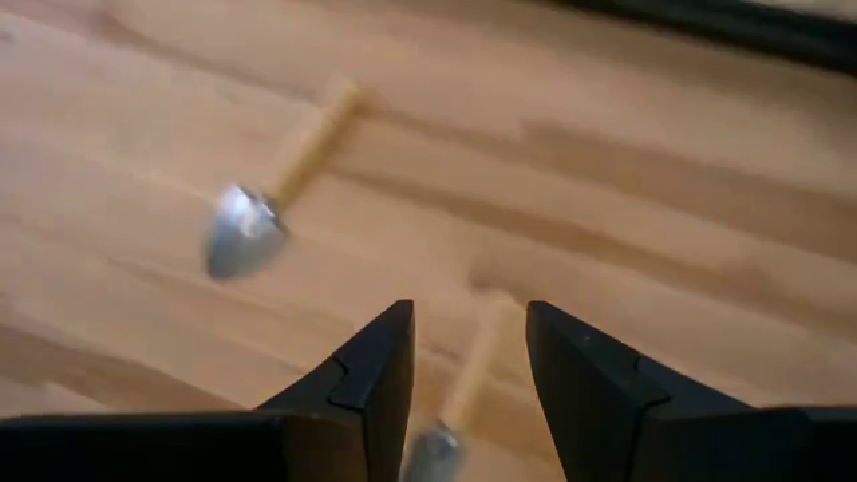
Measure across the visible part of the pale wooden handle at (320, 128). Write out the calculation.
Real span ~ 9.5 cm
Edge pixels: (276, 201), (349, 81)
Span in the image = sqrt((349 - 276)**2 + (201 - 81)**2) = 140 px
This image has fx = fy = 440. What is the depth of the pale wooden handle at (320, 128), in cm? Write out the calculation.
Distance = focal length * real span / span in the image = 440 * 9.5 / 140 = 29.9 cm
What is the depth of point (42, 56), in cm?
32.2
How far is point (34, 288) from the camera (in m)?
0.335
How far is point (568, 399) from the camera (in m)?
0.082
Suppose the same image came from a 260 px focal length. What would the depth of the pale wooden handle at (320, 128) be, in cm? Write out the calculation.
Distance = focal length * real span / span in the image = 260 * 9.5 / 140 = 17.6 cm
